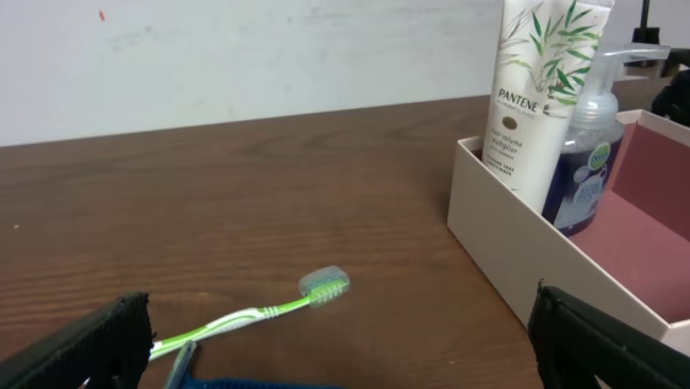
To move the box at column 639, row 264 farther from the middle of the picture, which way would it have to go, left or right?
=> right
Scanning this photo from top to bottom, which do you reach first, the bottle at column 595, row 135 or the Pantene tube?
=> the Pantene tube
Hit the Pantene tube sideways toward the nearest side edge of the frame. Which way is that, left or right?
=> right
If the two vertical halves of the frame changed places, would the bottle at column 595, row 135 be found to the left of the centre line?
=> yes
